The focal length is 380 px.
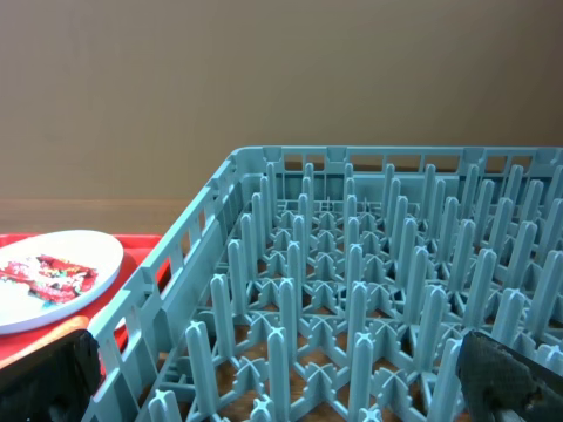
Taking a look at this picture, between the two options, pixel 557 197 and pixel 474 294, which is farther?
pixel 557 197

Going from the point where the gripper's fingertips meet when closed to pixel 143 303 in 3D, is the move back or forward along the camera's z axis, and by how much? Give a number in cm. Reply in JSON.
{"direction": "forward", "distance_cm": 19.2}

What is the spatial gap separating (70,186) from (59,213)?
60 millimetres

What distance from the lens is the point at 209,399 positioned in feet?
0.869

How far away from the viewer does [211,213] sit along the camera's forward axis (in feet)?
1.419

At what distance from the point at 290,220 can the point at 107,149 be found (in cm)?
33.9

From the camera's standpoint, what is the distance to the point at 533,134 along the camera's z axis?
22.00 inches

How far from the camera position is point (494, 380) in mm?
81

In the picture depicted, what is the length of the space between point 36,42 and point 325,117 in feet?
1.456

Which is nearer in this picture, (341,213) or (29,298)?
(29,298)

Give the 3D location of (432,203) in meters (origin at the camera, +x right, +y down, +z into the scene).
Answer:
(0.203, -0.010, 0.514)

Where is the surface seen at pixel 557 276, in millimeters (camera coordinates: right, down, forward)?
(226, 53, 310)

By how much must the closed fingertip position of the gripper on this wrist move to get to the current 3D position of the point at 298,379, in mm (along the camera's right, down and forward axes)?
(15, 102, 213)

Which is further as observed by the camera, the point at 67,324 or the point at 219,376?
the point at 67,324

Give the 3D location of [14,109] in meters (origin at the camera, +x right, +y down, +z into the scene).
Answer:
(-0.430, -0.164, 0.604)

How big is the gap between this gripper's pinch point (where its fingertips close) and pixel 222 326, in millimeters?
223

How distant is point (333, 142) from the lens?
58.7cm

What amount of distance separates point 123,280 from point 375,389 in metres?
0.290

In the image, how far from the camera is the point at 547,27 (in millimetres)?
499

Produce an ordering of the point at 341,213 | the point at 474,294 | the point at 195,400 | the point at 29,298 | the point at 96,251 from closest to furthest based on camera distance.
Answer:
the point at 195,400 → the point at 474,294 → the point at 29,298 → the point at 96,251 → the point at 341,213

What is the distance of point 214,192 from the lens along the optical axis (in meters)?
0.449

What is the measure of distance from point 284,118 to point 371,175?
0.155 metres

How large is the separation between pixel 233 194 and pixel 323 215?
122 mm

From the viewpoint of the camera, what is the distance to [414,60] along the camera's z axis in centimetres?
52.7

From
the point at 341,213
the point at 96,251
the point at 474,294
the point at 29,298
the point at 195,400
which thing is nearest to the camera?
the point at 195,400

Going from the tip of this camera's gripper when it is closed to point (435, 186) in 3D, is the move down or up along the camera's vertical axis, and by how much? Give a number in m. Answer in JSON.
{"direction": "up", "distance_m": 0.067}

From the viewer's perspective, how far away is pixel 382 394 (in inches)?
10.59
